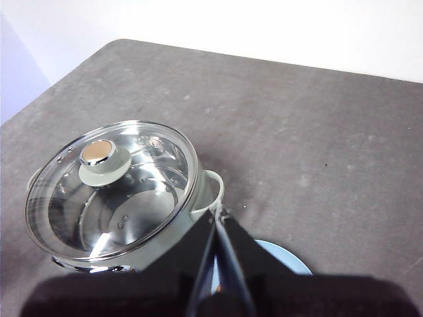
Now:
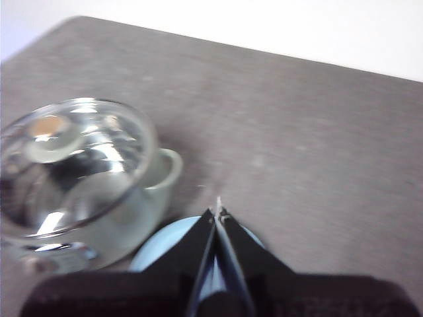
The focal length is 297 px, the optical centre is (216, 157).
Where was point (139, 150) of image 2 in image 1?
[182, 171]
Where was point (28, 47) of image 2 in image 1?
[74, 71]
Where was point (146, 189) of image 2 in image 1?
[192, 213]
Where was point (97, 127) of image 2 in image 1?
[142, 147]
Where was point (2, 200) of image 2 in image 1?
[54, 221]
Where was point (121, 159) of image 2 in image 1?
[166, 179]
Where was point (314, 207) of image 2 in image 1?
[367, 231]
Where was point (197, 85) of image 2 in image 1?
[236, 102]
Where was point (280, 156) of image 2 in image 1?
[326, 175]
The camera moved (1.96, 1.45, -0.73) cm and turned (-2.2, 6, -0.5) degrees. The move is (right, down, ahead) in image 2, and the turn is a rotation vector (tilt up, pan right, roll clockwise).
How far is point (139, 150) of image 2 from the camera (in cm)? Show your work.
Match in image 1: (182, 171)
Lens distortion: small
With the camera's turn undone = (182, 171) rotated by (2.2, -6, 0.5) degrees = (150, 159)
Parallax in x = 150 - 139 = 11 px
Pixels from centre = 150 - 216 = -66 px
Depth = (focal length · move right - pixels from centre · move ahead) / parallax = (297 · 1.96 - (-66) · (-0.73)) / 11 = (582.12 - 48.18) / 11 = 533.94 / 11 = 48.5 cm
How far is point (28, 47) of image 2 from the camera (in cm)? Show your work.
Match in image 1: (74, 71)
Lens distortion: small
With the camera's turn undone = (74, 71) rotated by (2.2, -6, 0.5) degrees = (32, 52)
Parallax in y = 52 - 47 = 5 px, too small to triangulate
Estimated depth ≈ 86.0 cm
